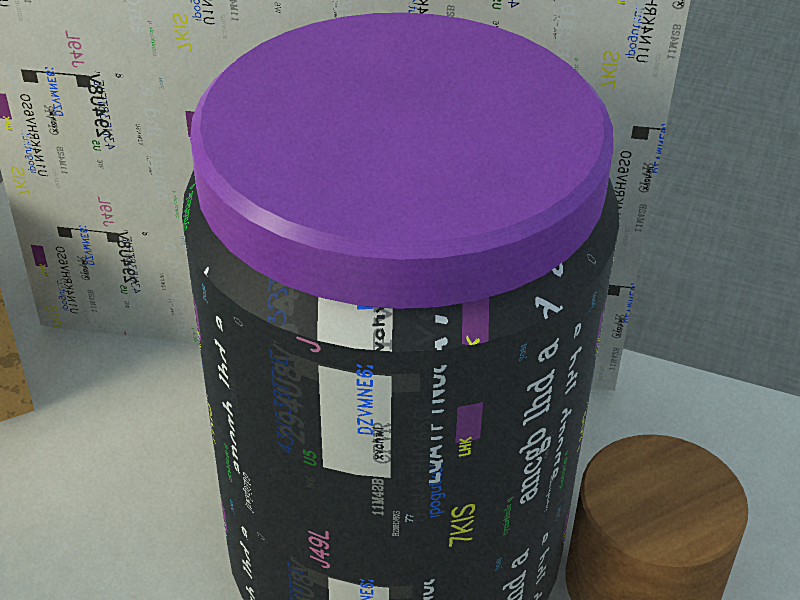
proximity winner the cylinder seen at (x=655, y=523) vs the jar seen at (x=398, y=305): The jar
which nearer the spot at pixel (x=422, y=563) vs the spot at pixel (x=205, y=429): The spot at pixel (x=422, y=563)
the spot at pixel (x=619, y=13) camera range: 27.6 centimetres
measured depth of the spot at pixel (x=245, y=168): 21.4 centimetres
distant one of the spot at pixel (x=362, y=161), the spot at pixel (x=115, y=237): The spot at pixel (x=115, y=237)
